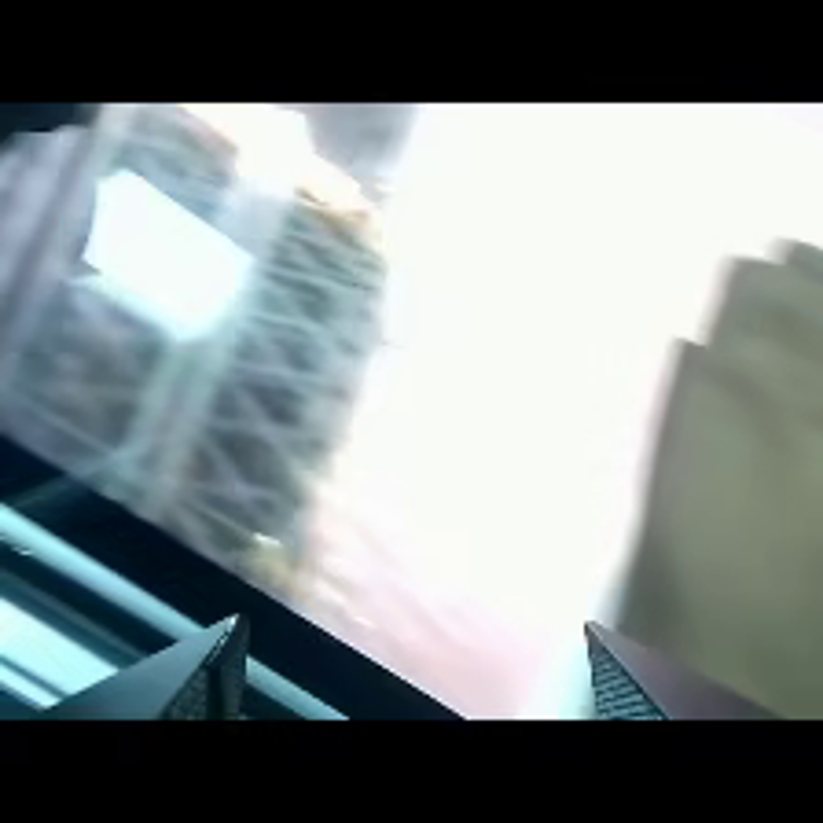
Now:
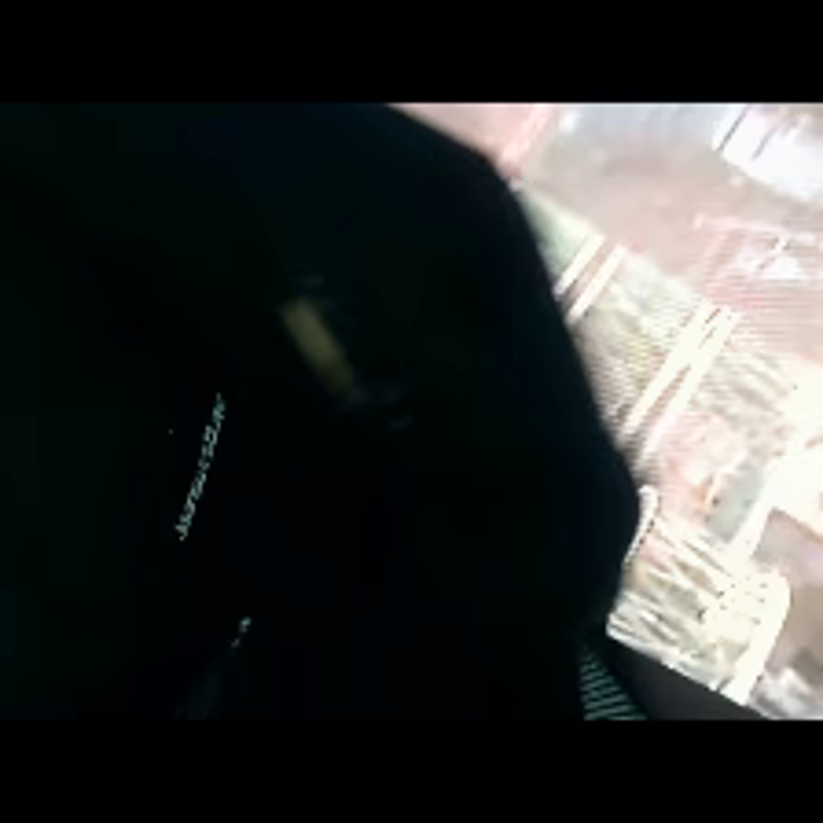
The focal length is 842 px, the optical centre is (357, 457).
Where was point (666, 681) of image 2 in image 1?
on the gripper
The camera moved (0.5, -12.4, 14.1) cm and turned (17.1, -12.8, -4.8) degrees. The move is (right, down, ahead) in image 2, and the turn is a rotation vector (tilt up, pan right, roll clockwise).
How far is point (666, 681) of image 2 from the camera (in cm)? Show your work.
Match in image 1: it moves with the camera, so can't triangulate
Estimated depth ≈ 15.3 cm
